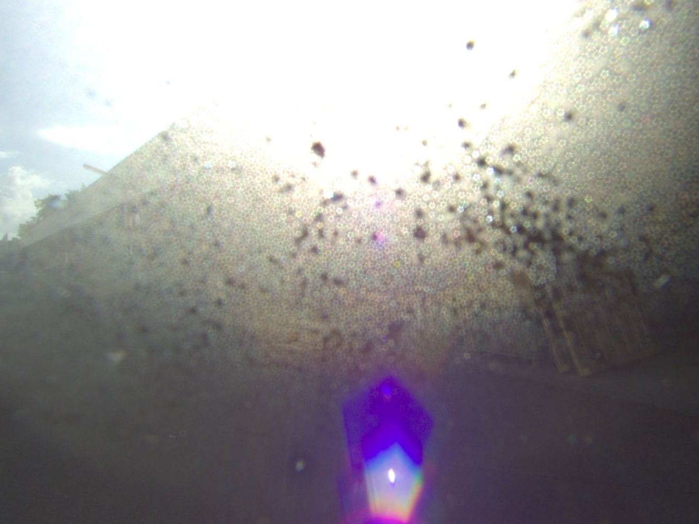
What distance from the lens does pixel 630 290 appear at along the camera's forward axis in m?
7.13

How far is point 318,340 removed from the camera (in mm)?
7615

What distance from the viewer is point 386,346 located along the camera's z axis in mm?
8032

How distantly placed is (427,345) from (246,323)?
11.4ft

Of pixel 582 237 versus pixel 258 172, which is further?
pixel 258 172

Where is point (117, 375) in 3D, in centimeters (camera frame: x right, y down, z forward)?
(-296, 140, 680)

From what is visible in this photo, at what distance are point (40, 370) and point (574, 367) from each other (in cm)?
691

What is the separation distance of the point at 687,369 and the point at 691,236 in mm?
10101

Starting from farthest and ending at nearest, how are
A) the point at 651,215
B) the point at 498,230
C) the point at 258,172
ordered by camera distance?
the point at 258,172 → the point at 651,215 → the point at 498,230

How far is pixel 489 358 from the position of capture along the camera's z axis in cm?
701

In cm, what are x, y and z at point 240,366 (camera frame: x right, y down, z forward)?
(-146, 136, 707)

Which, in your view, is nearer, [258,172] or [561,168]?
[561,168]

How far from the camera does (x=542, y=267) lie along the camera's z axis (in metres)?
6.09

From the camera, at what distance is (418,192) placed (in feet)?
33.4

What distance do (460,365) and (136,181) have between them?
61.2 ft

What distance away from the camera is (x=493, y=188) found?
863cm

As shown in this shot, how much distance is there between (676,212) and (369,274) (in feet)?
26.3

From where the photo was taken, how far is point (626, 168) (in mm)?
17810

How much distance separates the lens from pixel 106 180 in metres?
27.2

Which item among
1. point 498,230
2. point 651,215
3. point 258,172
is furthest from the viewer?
point 258,172

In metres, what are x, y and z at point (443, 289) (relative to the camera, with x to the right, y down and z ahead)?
(1.59, 0.44, 8.73)

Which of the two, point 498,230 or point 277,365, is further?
point 498,230

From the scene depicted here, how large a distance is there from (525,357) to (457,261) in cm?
184
